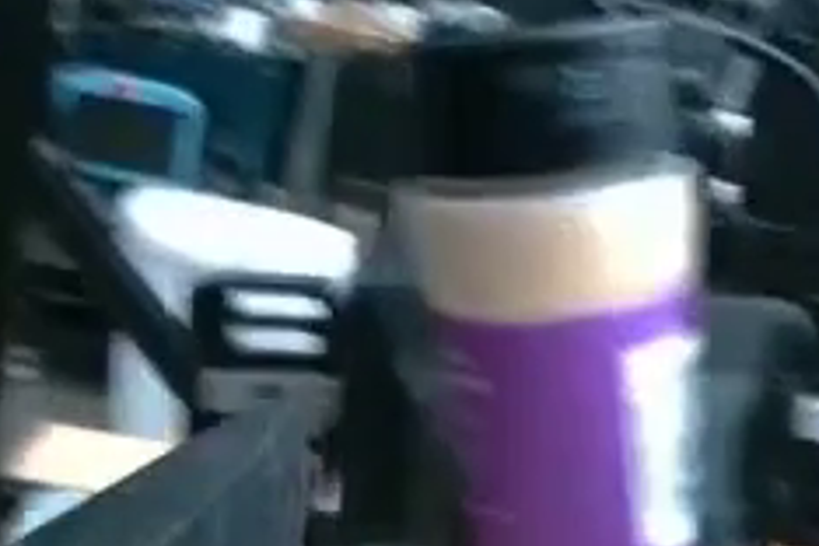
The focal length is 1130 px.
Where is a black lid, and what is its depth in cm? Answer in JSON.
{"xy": [544, 99], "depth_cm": 16.8}
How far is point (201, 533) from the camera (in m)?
0.081
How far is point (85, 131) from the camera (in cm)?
239.8
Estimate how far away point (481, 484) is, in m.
0.184
